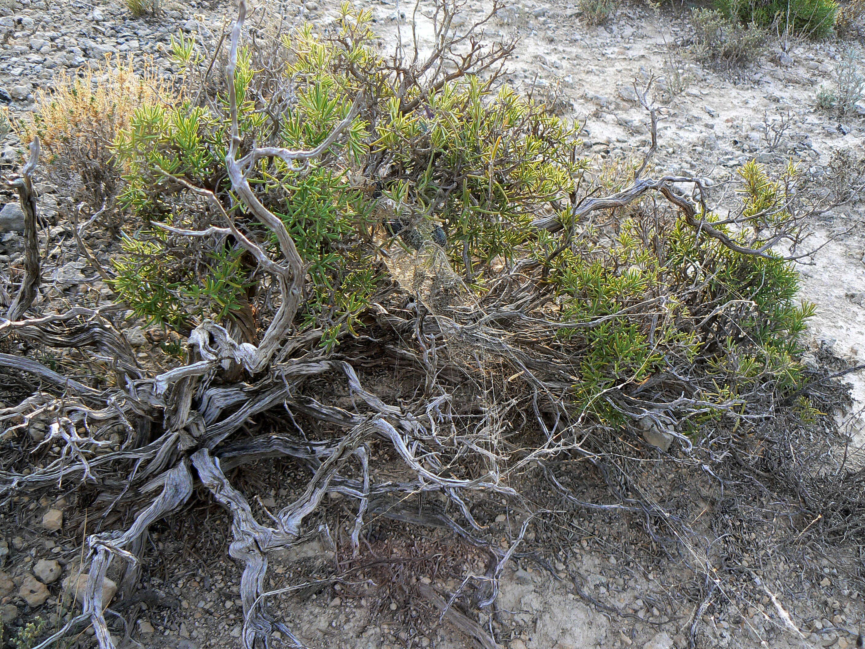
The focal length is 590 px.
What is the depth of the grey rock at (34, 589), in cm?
204.7
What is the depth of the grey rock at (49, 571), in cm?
209.2
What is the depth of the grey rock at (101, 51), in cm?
433.6
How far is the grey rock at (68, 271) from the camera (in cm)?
285.4
